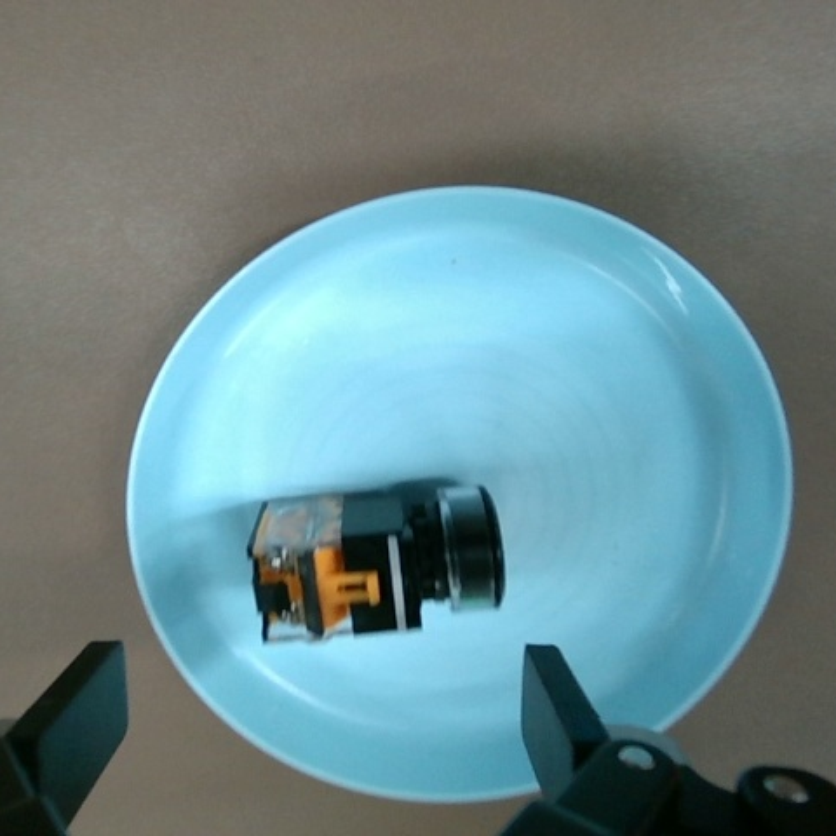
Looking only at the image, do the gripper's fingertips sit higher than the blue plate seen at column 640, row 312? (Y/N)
N.
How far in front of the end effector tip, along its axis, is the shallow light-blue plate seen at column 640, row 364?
3.3 centimetres.
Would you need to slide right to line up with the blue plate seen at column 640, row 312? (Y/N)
Y.
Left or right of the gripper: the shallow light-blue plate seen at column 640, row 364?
Right.
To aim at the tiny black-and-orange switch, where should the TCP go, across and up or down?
Right by 1.3 centimetres; up by 2.6 centimetres.
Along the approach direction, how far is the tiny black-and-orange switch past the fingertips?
0.9 centimetres.
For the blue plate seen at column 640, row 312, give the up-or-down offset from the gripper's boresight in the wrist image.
Up by 9.1 centimetres.
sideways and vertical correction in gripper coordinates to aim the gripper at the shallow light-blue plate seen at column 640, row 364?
Right by 8.7 centimetres; up by 7.7 centimetres.
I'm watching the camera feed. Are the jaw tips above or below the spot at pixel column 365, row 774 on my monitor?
Above.
